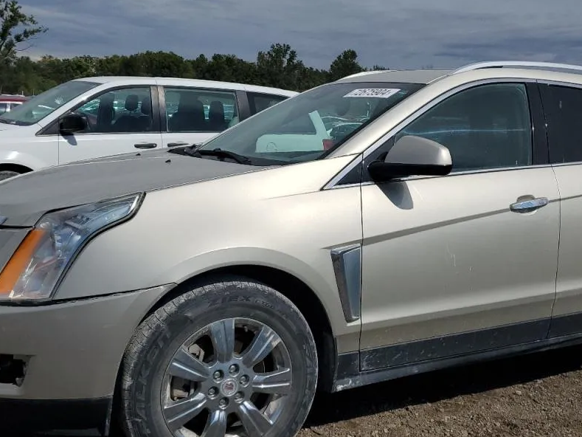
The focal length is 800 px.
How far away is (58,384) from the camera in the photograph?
3.03 m

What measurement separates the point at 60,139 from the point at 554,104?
5544mm

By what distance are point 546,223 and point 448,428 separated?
111 centimetres

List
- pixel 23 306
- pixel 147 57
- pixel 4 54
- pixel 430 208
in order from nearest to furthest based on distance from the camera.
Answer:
pixel 23 306, pixel 430 208, pixel 4 54, pixel 147 57

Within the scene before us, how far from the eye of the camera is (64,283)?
2999mm

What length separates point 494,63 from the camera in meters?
4.22

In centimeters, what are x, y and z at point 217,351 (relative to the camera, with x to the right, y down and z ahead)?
(-29, 52, 317)

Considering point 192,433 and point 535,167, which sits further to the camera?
point 535,167

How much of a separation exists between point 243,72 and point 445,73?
158 ft

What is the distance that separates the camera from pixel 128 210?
10.3 ft

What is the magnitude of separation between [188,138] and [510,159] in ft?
17.1

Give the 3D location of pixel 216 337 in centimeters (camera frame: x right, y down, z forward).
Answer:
(-29, 46, 315)

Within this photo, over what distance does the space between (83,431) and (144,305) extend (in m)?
0.53

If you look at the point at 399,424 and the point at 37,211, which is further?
the point at 399,424

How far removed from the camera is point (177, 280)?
3065mm

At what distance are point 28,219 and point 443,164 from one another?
1.70 m

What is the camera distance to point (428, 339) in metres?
3.68

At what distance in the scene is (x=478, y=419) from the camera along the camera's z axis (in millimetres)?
3970

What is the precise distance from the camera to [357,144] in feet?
11.8

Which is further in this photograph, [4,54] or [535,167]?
[4,54]

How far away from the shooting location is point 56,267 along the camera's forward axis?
3035mm

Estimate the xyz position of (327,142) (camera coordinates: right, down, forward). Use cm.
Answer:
(17, -36, 373)

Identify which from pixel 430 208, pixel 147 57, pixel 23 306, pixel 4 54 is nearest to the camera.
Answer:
pixel 23 306
